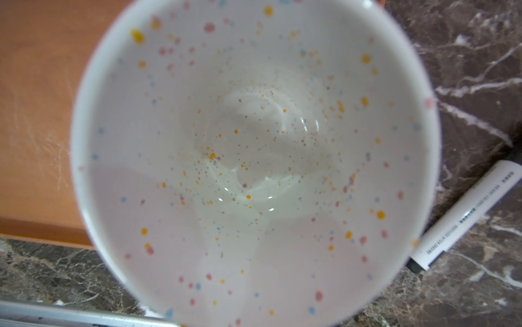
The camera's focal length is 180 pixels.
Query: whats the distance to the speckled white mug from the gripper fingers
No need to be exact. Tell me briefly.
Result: The Euclidean distance from the gripper fingertips to the speckled white mug is 69 mm.
